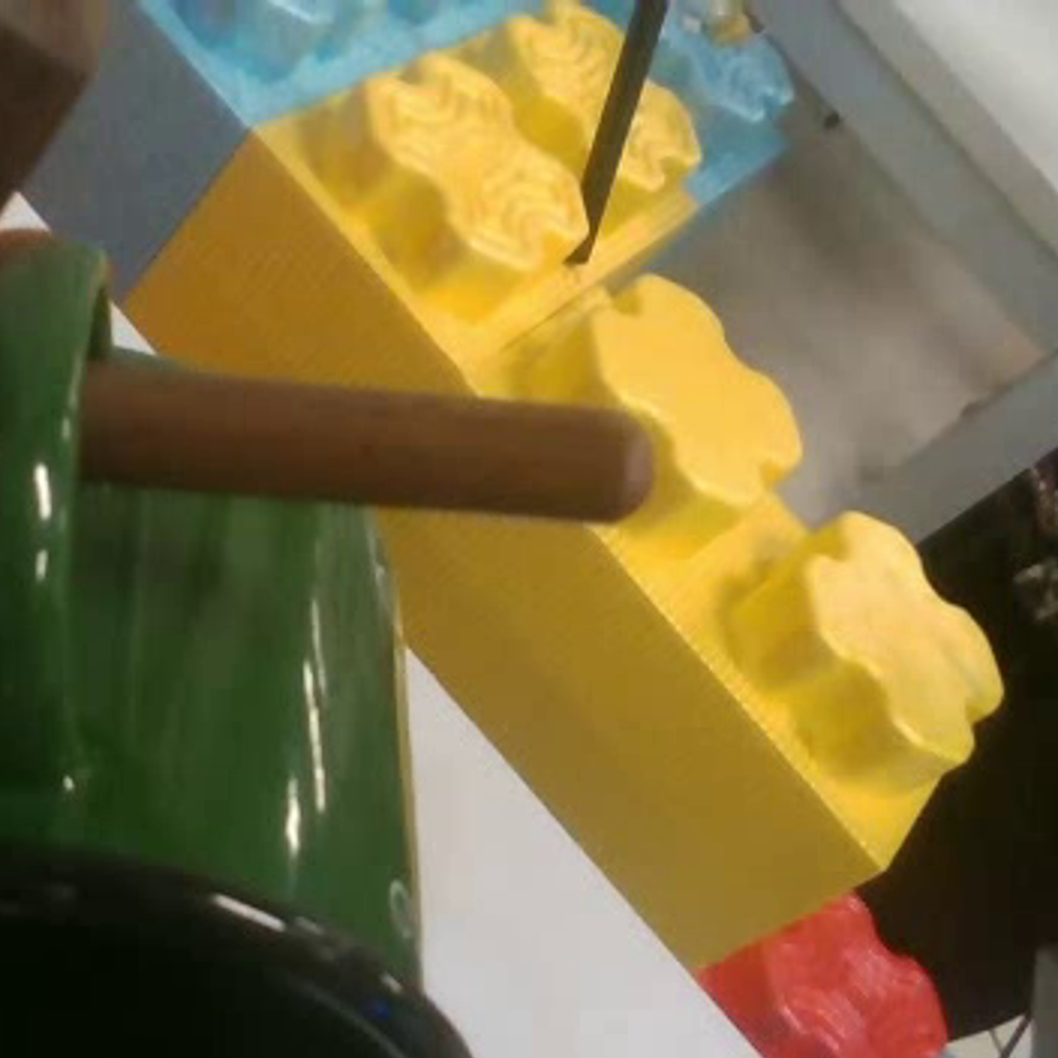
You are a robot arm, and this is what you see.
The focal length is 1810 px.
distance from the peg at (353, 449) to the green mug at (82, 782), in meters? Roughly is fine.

0.03 m

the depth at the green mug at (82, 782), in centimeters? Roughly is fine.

14 cm

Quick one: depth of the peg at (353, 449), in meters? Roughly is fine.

0.14 m

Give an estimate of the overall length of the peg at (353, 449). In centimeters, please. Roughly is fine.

4 cm

